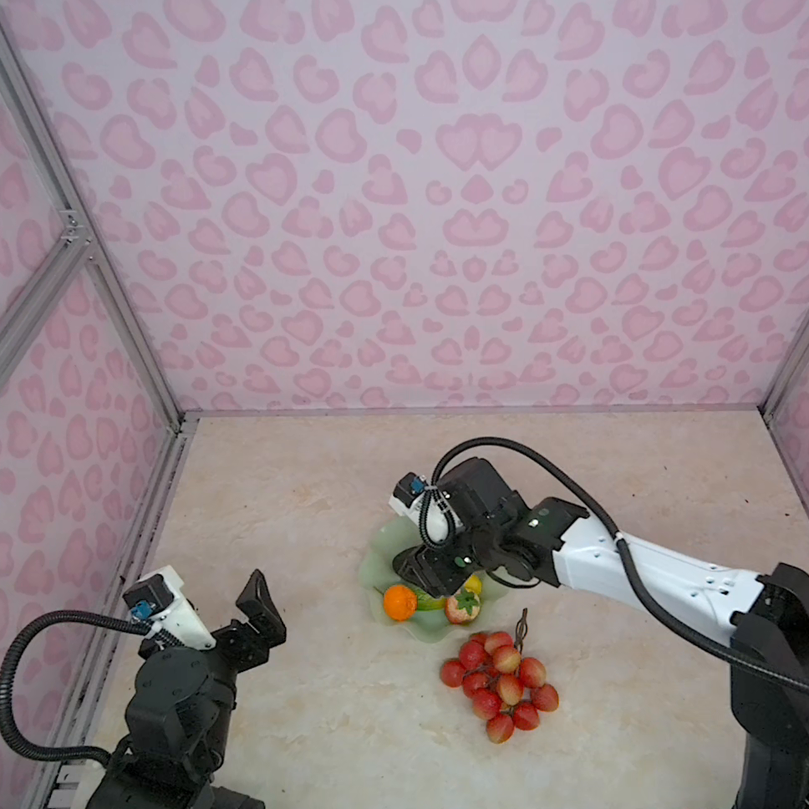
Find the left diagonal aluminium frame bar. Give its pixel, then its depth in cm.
(71, 249), 90.4 cm
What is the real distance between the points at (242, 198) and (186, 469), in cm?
49.4
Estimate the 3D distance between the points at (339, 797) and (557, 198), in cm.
89.9
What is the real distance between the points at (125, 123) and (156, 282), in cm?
25.3
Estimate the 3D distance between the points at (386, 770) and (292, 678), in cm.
18.7
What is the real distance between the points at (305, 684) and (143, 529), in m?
0.445
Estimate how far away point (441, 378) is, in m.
1.207
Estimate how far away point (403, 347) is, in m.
1.157
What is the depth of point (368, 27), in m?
0.789
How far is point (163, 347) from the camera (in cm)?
115.3
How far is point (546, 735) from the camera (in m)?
0.847
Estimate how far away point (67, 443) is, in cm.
94.7
